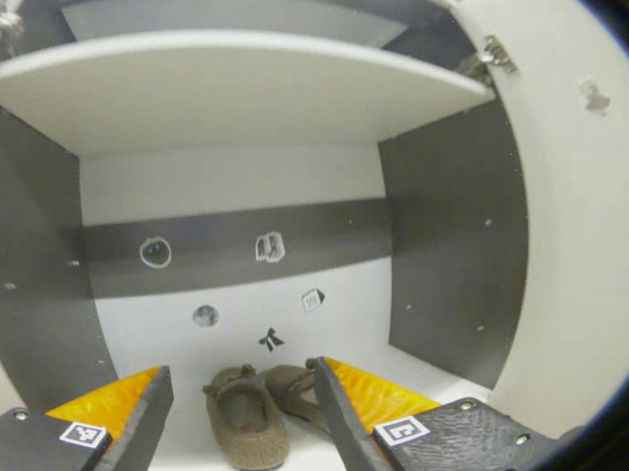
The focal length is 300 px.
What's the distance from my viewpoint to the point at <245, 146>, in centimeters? Measured from the camera, the point at <245, 146> is 42.9 centimeters away.
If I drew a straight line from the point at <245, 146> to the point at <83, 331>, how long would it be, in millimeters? In the real scene, the point at <245, 146> and the point at <83, 331> are separated by 389 millimeters, point to point.
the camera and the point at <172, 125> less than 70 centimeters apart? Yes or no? Yes.
